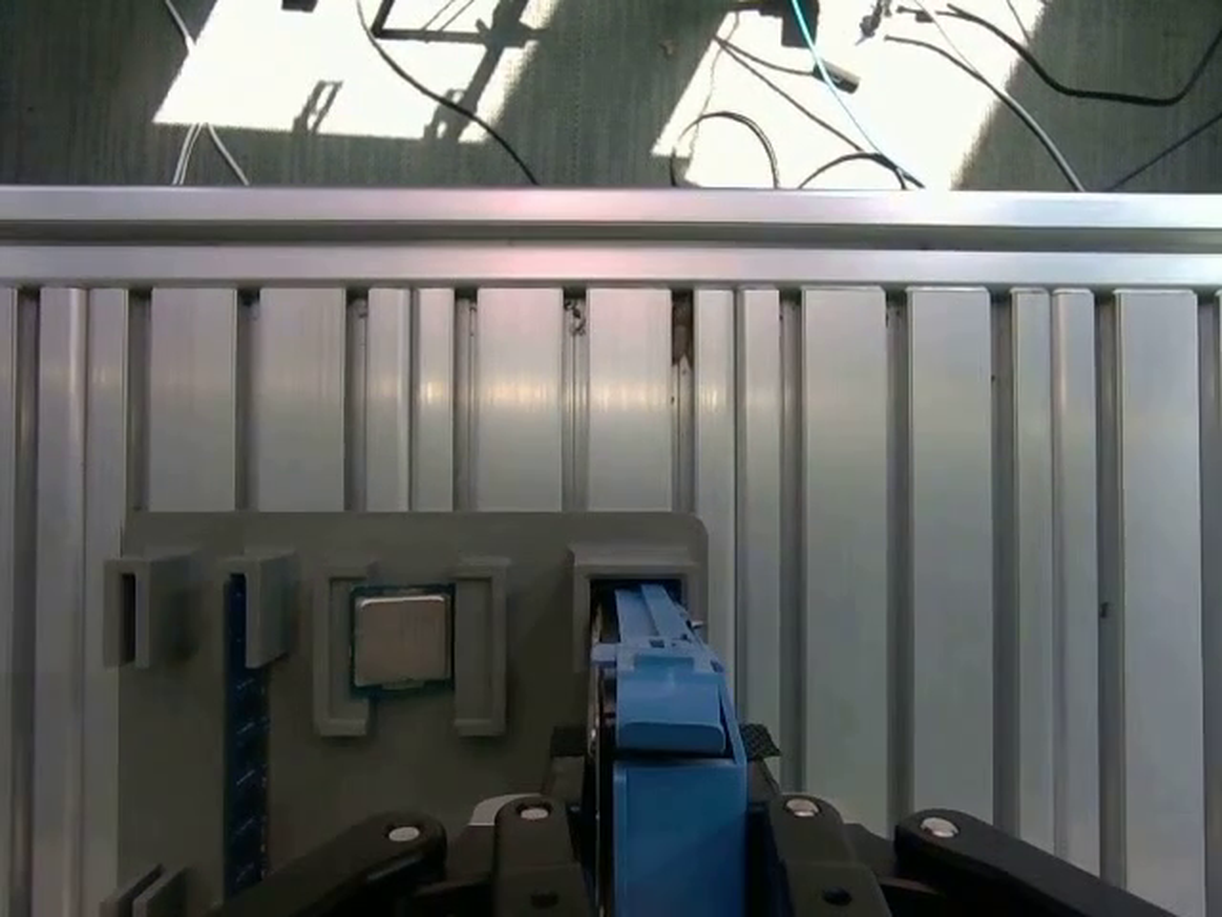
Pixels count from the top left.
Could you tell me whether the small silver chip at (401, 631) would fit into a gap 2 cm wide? no
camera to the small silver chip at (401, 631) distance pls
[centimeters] 25.6
